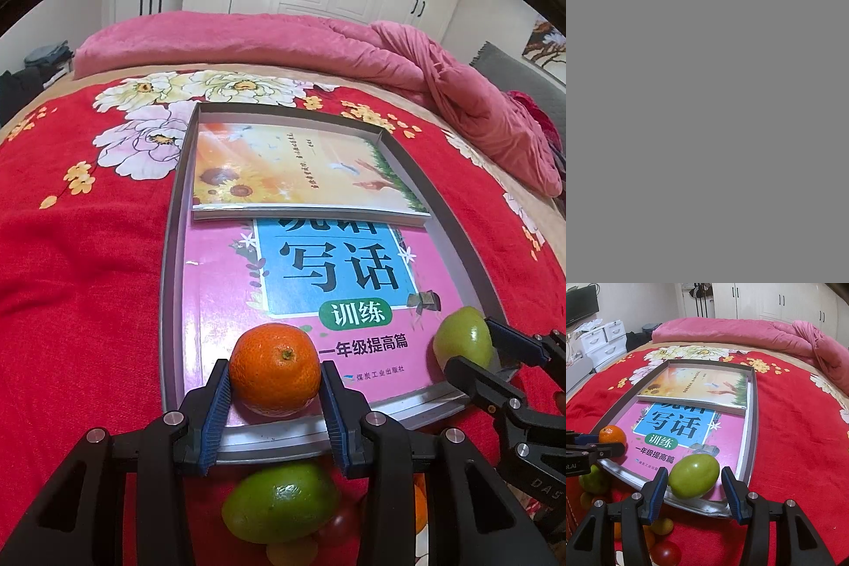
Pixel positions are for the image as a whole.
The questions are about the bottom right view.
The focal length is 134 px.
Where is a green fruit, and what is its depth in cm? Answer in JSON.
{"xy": [693, 475], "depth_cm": 10.6}
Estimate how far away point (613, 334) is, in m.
0.91
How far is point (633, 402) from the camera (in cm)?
24.3
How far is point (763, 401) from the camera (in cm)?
21.6
